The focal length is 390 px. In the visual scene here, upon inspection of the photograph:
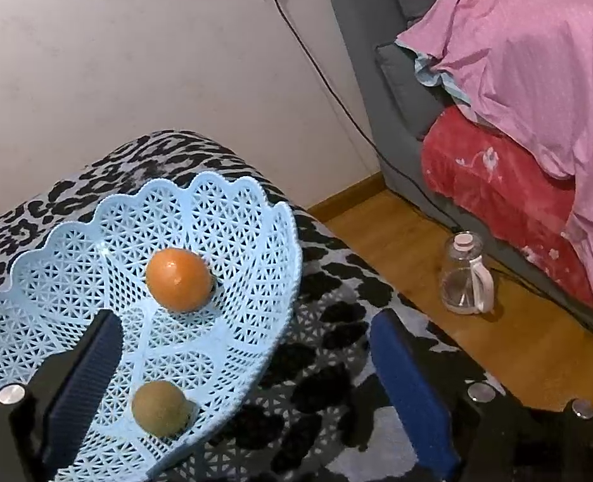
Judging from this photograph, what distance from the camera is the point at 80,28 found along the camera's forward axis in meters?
0.896

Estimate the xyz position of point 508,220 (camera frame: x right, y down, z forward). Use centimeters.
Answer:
(55.8, -4.3, 91.3)

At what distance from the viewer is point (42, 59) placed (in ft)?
2.905

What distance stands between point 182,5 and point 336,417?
3.944ft

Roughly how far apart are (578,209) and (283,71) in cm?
98.0

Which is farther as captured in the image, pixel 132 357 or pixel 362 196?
pixel 362 196

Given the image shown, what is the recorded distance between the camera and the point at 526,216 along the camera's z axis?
2.736 ft

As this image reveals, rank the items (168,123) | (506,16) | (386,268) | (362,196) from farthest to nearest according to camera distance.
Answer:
(362,196), (386,268), (168,123), (506,16)

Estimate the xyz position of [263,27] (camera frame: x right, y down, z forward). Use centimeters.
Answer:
(-9.0, -68.4, 111.9)

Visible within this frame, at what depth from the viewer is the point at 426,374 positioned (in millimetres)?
82

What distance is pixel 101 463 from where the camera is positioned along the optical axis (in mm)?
142

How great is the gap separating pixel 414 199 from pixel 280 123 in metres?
0.548

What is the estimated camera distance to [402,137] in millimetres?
1264

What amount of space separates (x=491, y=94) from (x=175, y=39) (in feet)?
3.025

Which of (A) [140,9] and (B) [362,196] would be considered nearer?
(A) [140,9]

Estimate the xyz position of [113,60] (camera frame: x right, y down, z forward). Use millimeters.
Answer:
(-538, -541, 982)

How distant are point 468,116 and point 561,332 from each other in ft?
2.081

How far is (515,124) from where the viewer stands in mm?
818

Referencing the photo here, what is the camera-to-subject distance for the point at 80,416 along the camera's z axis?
0.073 metres

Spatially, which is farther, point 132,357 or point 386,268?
point 386,268

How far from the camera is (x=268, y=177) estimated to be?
1.358 meters

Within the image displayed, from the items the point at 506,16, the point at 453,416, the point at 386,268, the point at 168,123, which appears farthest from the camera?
the point at 386,268

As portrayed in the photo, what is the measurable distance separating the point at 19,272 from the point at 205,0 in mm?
1102
